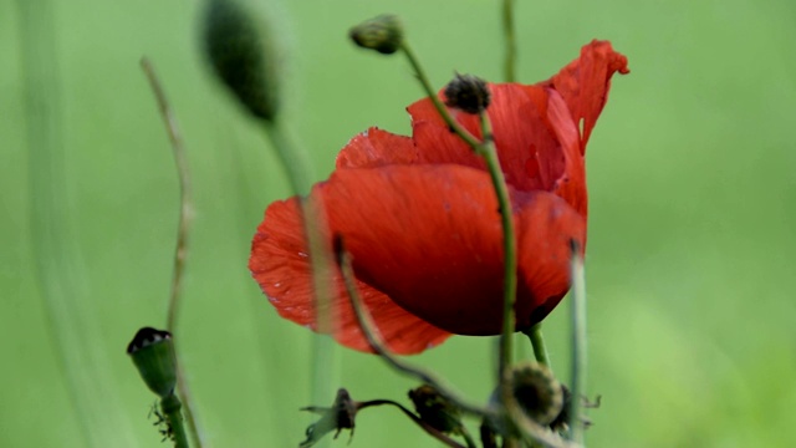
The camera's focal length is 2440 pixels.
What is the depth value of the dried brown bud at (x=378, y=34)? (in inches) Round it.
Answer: 16 inches
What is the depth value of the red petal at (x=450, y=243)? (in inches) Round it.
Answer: 18 inches
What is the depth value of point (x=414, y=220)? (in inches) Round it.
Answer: 18 inches
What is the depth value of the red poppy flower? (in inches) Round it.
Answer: 18 inches
